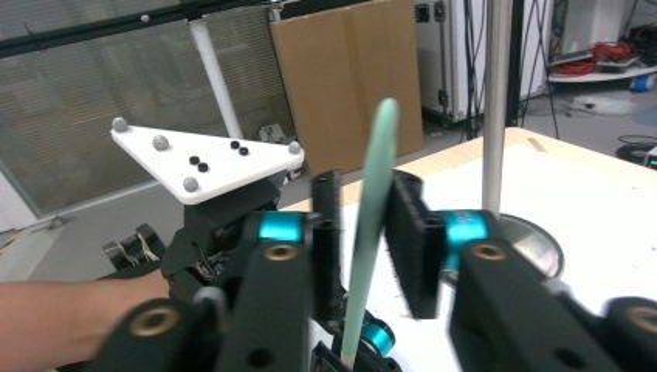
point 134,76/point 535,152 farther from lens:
point 134,76
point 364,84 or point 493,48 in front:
point 493,48
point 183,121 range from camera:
2.3 meters
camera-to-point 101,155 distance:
2.2 meters
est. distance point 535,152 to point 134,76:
2.3 meters
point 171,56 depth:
2.1 meters
